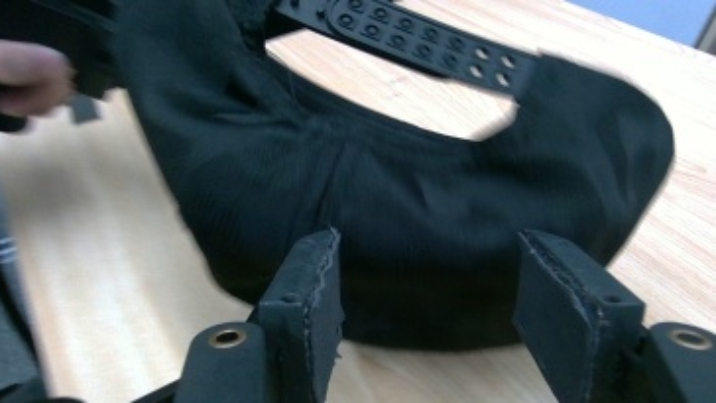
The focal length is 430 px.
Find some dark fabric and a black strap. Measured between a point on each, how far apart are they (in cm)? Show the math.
Dark fabric: at (288, 164), depth ≈ 15.2 cm
Black strap: at (443, 61), depth ≈ 16.1 cm
Difference in the image plane ≈ 6.9 cm
Depth difference = 16.1 - 15.2 = 0.9 cm
Total distance = √(difference in the image plane² + depth difference²) = √(6.9² + 0.9²) = 7.0 cm
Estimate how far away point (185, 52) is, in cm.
16.1
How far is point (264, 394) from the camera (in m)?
0.059
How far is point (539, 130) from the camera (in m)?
0.142
